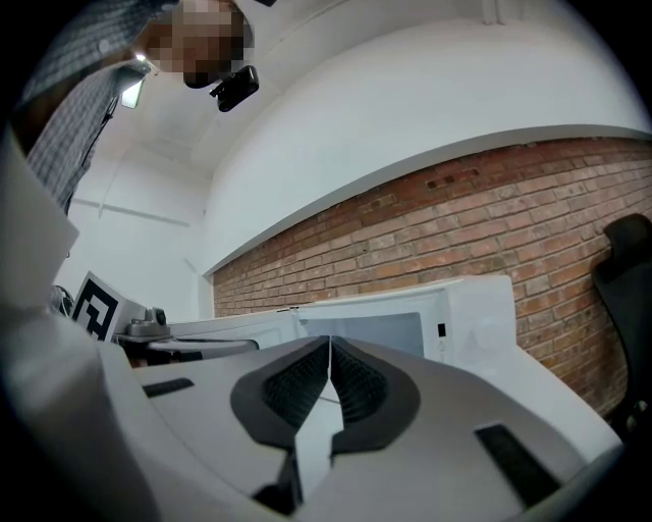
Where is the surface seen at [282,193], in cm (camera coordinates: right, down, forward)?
(-24.9, -37.0, 79.6)

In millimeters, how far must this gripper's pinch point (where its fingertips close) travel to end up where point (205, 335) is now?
245

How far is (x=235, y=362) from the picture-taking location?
6.1cm

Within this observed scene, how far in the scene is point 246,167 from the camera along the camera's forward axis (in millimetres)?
1169

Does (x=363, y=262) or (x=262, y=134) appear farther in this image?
(x=262, y=134)

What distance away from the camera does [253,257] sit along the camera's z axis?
1.181m

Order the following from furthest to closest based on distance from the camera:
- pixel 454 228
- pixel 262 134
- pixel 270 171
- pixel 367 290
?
1. pixel 262 134
2. pixel 270 171
3. pixel 367 290
4. pixel 454 228

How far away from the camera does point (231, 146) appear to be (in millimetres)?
1677

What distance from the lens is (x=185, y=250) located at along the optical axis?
1.602 m

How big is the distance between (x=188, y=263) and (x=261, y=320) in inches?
82.89

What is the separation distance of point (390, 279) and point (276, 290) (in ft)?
2.325

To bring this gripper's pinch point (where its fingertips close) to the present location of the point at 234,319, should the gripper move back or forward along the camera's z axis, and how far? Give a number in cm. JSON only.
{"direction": "forward", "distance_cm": 15.9}

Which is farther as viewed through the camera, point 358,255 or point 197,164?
point 197,164

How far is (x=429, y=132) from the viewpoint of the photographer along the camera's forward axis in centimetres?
39.3

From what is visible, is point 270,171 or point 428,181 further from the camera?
point 270,171

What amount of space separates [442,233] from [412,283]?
0.711 feet

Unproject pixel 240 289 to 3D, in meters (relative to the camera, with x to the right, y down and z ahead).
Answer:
(-0.779, 0.260, 1.268)

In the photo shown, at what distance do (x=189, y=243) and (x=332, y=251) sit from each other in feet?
6.852

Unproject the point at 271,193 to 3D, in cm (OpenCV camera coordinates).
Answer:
(-33.9, -40.4, 85.9)

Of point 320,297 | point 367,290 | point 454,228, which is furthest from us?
point 320,297

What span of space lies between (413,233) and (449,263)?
173 mm

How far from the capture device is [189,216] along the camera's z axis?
1.699 m

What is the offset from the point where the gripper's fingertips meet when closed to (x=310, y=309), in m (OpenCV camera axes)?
(-0.035, 0.066, 0.256)

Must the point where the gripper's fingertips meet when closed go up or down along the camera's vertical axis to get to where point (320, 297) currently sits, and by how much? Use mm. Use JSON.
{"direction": "down", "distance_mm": 134}

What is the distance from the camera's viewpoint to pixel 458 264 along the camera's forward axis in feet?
1.451

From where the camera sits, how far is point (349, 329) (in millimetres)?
542

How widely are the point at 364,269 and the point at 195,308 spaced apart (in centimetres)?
211.1
